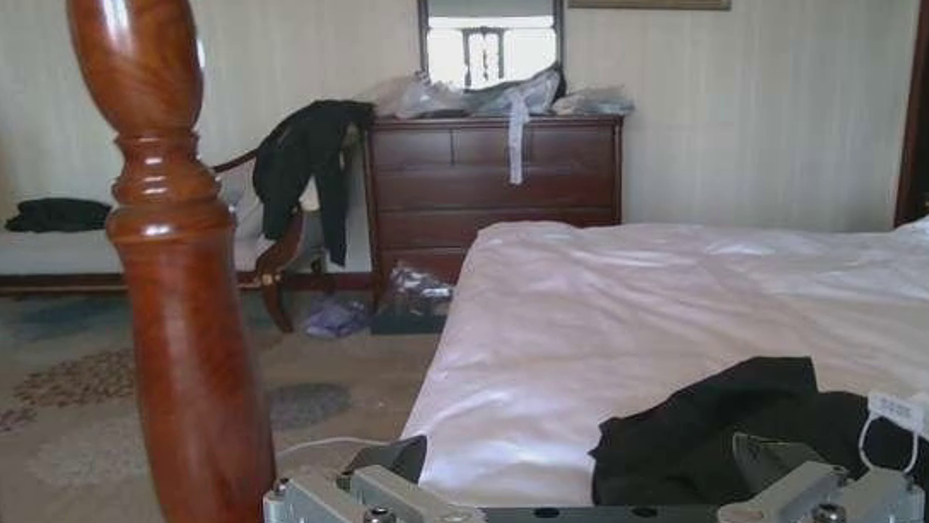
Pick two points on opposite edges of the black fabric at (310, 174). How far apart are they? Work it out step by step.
True size ~ 39.9 cm
Endpoints: (255, 164), (347, 182)
Apparent size = sqrt((347 - 255)**2 + (182 - 164)**2) = 94 px
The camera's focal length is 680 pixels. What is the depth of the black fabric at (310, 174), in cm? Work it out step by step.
Distance from the camera = focal length * true size / apparent size = 680 * 39.9 / 94 = 288.6 cm
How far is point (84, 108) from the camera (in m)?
3.327
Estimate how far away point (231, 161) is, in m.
3.381
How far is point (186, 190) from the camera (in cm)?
49.9
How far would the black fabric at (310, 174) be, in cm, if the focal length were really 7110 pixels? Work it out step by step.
Distance from the camera = focal length * true size / apparent size = 7110 * 39.9 / 94 = 3018.0 cm
